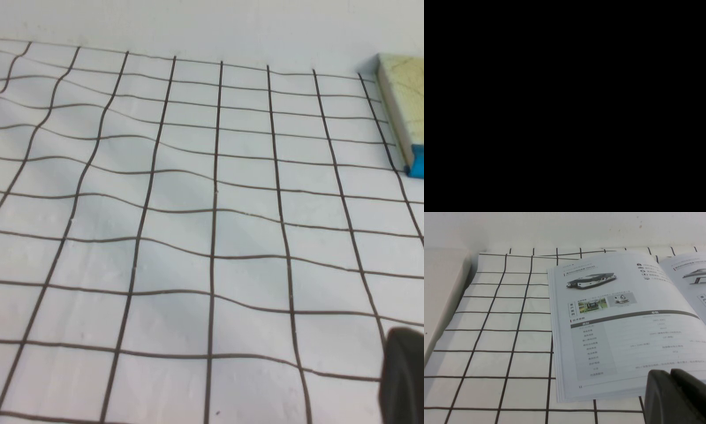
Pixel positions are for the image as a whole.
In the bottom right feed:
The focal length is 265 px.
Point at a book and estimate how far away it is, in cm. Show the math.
Location: (618, 327)
Edge pixels: (552, 329), (699, 318)
Apparent size = sqrt((699 - 552)**2 + (329 - 318)**2) = 147 px
Real size ~ 20.9 cm
Distance from the camera = focal length * real size / apparent size = 265 * 20.9 / 147 = 37.7 cm
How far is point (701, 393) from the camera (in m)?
0.09
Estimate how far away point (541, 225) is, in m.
0.54
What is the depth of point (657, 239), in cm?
58.3
